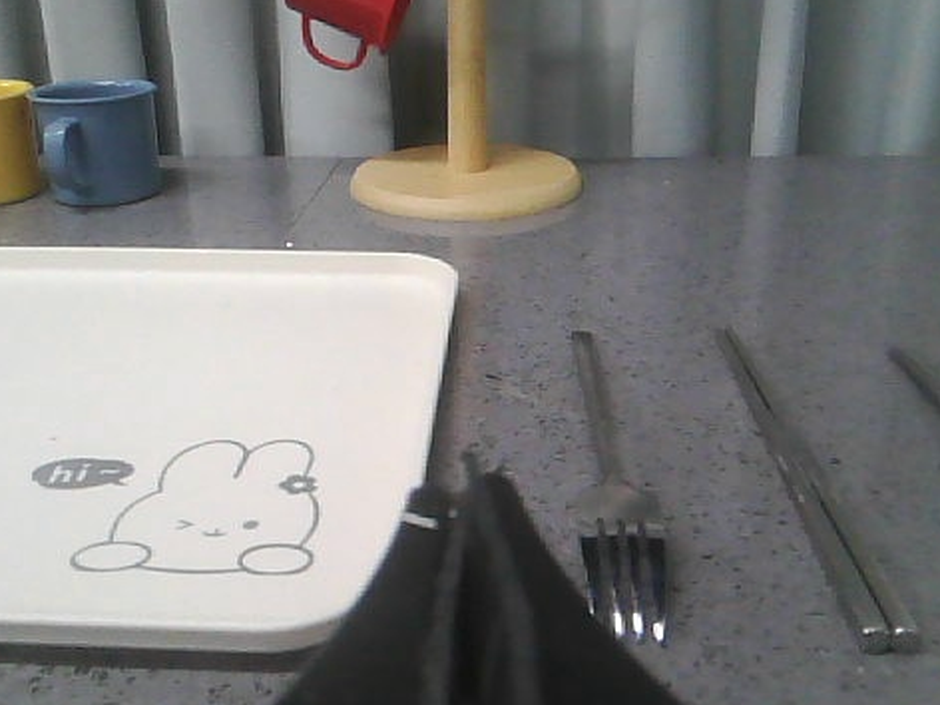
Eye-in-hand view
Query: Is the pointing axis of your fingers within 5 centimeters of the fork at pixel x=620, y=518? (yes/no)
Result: No.
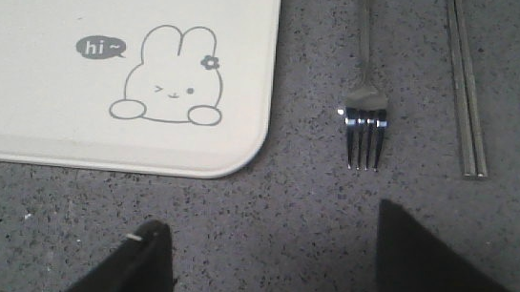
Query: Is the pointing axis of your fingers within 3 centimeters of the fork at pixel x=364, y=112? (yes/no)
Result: No.
